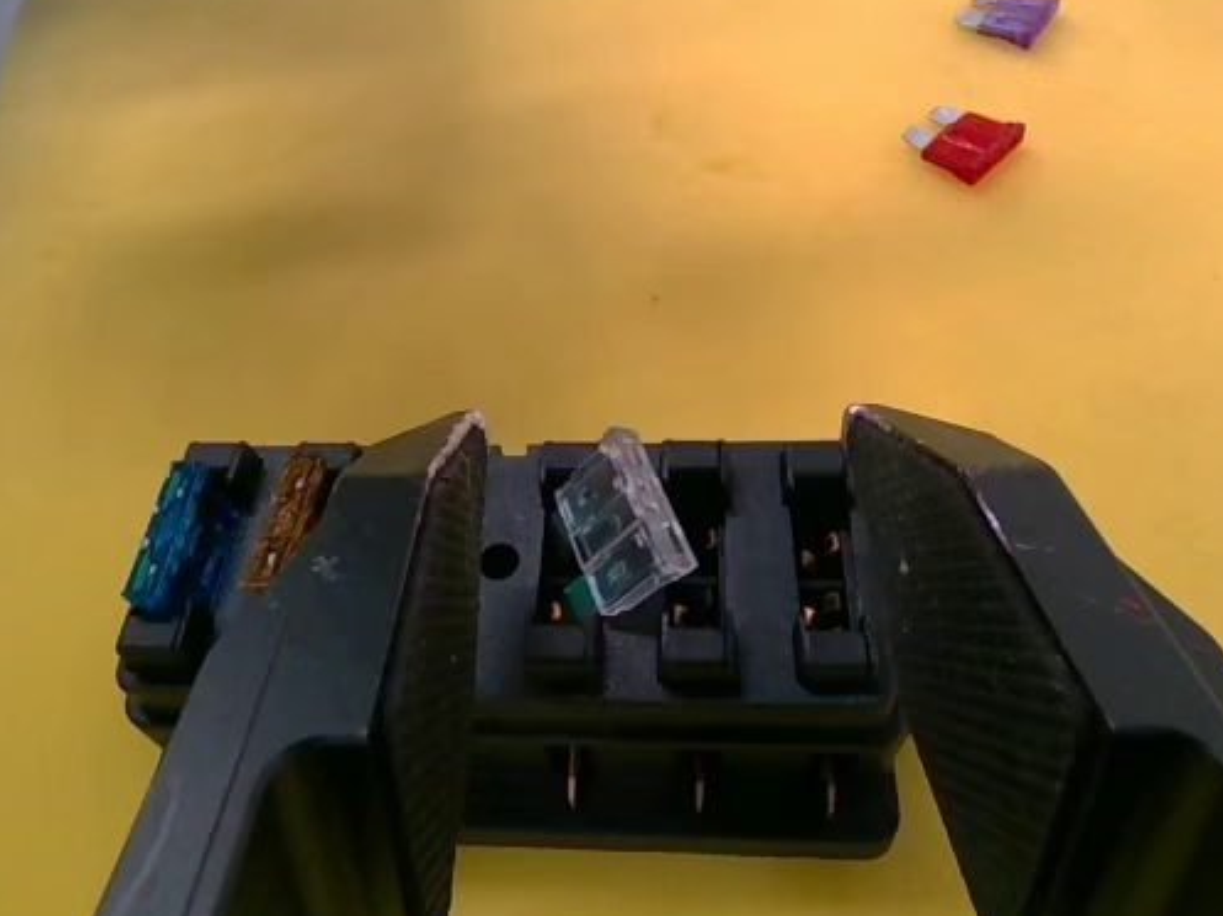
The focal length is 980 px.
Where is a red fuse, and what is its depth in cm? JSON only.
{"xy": [973, 144], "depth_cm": 19.3}
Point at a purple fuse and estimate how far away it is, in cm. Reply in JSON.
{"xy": [1012, 16], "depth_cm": 22.1}
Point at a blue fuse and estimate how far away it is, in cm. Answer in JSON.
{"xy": [180, 562], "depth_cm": 11.9}
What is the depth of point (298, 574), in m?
0.069
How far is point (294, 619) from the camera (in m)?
0.066
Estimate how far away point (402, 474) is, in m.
0.079
